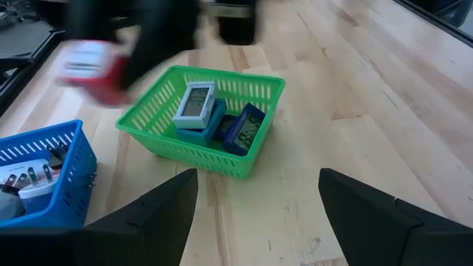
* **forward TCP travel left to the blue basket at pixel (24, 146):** 14.1 cm
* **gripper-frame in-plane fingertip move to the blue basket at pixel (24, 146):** Left by 24.5 cm / down by 4.5 cm
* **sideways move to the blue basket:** Left by 24.5 cm
